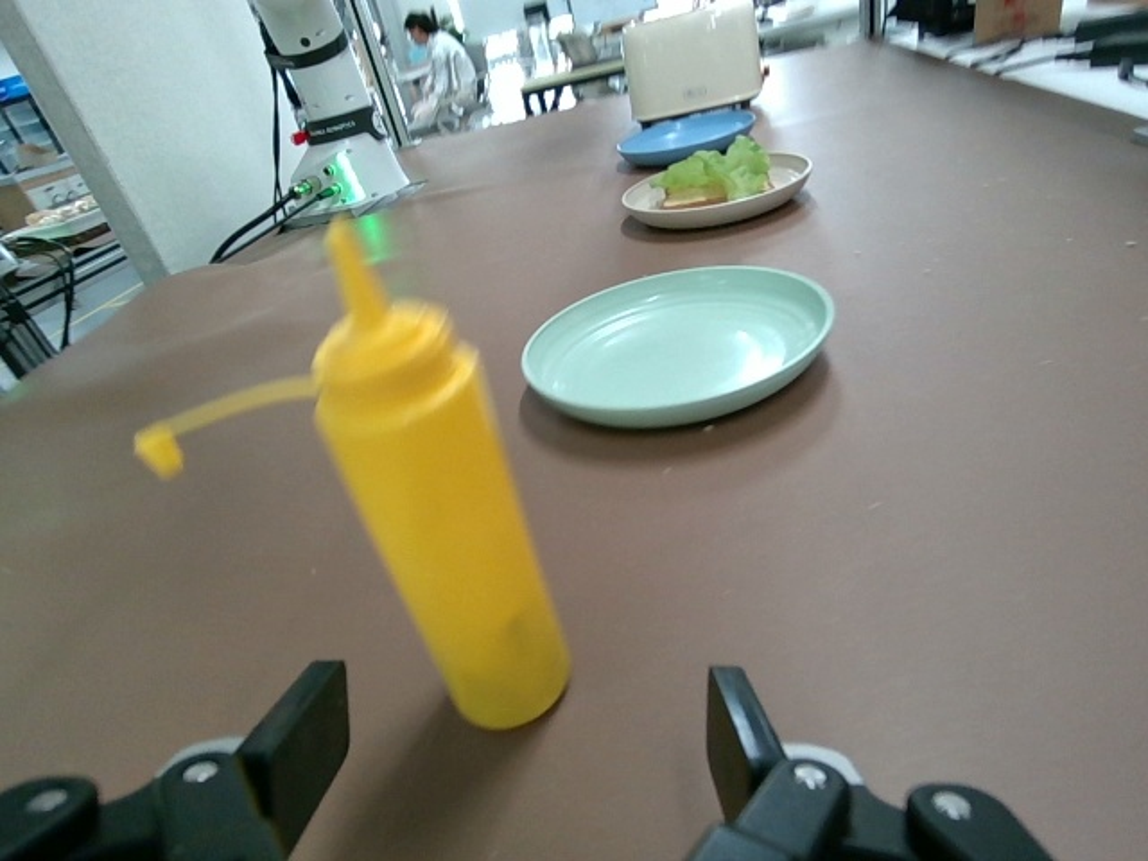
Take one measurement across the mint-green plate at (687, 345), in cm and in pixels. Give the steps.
Real size ≈ 18.9 cm
Edges: (525, 375), (831, 320)
Size in pixels = √((831 - 525)² + (375 - 320)²) = 311 px
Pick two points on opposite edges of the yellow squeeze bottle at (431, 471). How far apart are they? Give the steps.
Real size ≈ 4.4 cm
Edges: (352, 496), (503, 450)
Size in pixels = √((503 - 352)² + (496 - 450)²) = 158 px
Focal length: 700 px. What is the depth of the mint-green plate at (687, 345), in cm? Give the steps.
Distance from the camera = focal length × real size / size in pixels = 700 × 18.9 / 311 = 42.5 cm
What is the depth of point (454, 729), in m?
0.26
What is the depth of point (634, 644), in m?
0.27
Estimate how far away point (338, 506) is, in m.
0.40
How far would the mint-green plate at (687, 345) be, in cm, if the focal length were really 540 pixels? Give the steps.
Distance from the camera = focal length × real size / size in pixels = 540 × 18.9 / 311 = 32.8 cm
